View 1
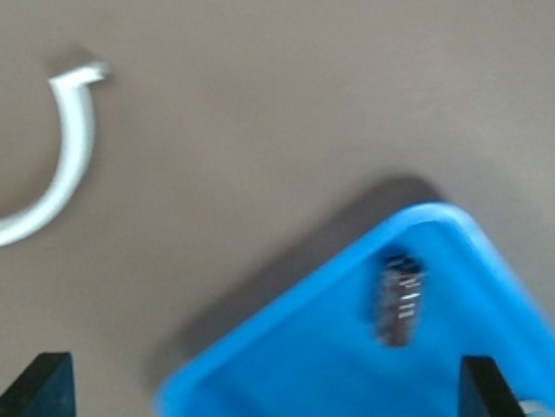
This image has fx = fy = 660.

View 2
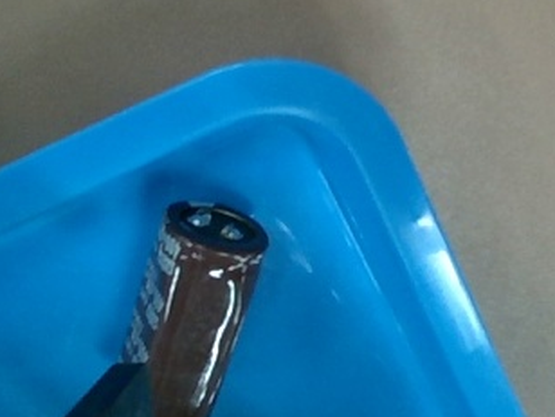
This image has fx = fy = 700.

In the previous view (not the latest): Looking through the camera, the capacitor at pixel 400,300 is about 457 millimetres away.
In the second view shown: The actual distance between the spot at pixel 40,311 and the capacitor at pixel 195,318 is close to 56 millimetres.
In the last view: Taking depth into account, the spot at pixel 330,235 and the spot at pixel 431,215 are 42 millimetres apart.
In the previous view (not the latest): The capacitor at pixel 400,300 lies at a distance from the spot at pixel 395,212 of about 61 millimetres.
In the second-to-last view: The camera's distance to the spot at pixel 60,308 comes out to 481 millimetres.
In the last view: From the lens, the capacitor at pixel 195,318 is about 191 millimetres away.
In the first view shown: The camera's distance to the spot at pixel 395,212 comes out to 467 millimetres.
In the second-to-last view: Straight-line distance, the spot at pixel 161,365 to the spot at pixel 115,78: 218 millimetres.
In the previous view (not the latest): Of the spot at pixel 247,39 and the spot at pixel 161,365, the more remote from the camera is the spot at pixel 161,365.
